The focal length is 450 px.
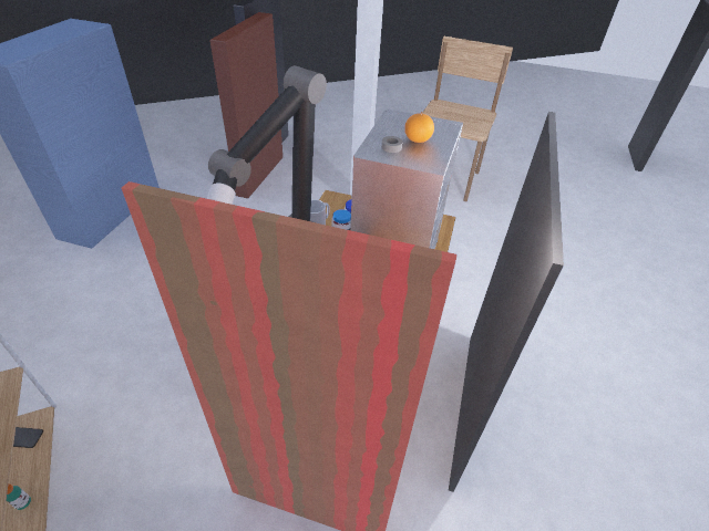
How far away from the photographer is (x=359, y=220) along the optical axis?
1.268 meters

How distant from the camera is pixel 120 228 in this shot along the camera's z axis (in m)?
2.645

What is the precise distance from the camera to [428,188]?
1.130m

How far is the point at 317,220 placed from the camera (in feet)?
5.076

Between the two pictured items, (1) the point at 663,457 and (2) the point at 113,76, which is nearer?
(1) the point at 663,457

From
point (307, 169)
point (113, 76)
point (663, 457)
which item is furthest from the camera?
point (113, 76)

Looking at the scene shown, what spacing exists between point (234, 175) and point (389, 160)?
1.324 feet

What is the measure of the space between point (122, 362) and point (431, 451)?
53.53 inches

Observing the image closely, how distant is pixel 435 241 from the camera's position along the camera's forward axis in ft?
5.185

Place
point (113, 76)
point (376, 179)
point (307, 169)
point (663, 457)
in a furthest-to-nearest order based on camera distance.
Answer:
point (113, 76) → point (663, 457) → point (307, 169) → point (376, 179)

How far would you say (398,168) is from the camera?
3.679ft

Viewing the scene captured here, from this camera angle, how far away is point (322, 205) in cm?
157.6

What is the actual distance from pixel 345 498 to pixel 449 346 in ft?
3.152

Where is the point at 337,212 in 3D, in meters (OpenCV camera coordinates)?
(-0.056, -0.172, 1.483)

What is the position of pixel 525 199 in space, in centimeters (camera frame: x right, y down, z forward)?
(53.9, -20.7, 143.2)

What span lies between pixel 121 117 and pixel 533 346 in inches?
96.63

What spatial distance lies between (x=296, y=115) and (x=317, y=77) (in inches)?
4.52

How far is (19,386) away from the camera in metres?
1.566

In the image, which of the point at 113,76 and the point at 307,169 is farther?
the point at 113,76

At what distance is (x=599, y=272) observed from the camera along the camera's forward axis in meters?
2.532

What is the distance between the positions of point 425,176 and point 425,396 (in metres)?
1.125

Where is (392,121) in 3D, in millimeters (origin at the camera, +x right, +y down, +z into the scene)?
(109, -413, 1299)
